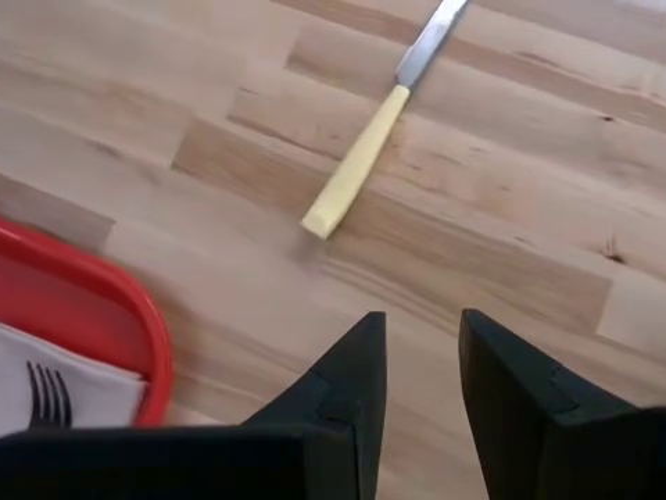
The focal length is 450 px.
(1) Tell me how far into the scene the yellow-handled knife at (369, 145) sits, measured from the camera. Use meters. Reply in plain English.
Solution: From the viewpoint of this photo, the yellow-handled knife at (369, 145) is 0.281 meters away.
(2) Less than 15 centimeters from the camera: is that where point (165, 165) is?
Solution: No.
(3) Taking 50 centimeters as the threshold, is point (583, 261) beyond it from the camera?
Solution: No.
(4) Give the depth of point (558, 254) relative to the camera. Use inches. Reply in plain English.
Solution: The range from the camera to point (558, 254) is 10.4 inches.
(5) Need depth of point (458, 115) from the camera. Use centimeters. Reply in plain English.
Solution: In this image, the depth of point (458, 115) is roughly 28.5 centimeters.
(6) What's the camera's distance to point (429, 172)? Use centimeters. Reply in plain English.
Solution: The distance from the camera to point (429, 172) is 28.2 centimeters.
